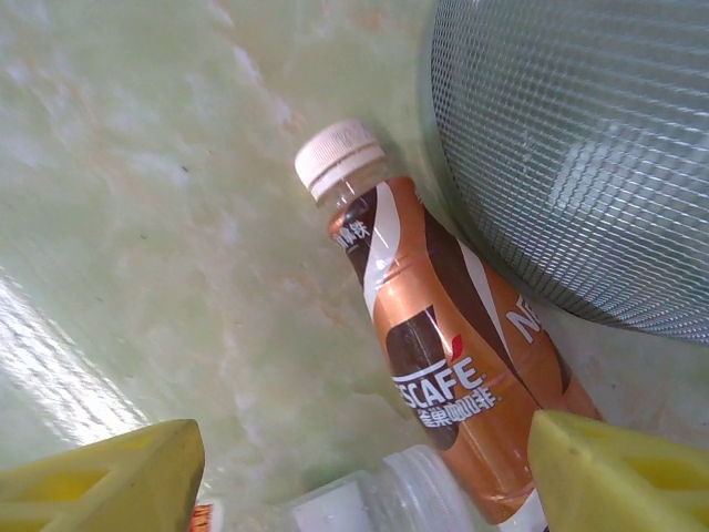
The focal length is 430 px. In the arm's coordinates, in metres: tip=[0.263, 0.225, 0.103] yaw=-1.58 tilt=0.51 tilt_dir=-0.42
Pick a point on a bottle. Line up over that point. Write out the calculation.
Bottle: at (476, 365)
Going straight down, the gripper lands at: (317, 362)
Error right in the image ~ 0.045 m
Error up in the image ~ 0.005 m
Image right, in the arm's axes = (cos(yaw), sin(yaw)) = (cos(-1.58), sin(-1.58)) = (-0.009, -1.000)
Image up, in the arm's axes = (-sin(yaw), cos(yaw)) = (1.000, -0.009)
Move = error right * image right + error up * image up = 0.045 * (-0.009, -1.000) + 0.005 * (1.000, -0.009) = (0.005, -0.045) m
Goal = tip + move = (0.263, 0.225) + (0.005, -0.045) = (0.268, 0.180) m
Length of the move = sqrt(0.005**2 + (-0.045)**2) = 0.045 m
Lined up before the move (within 0.02 m)? 0.045 >= 0.02, so no
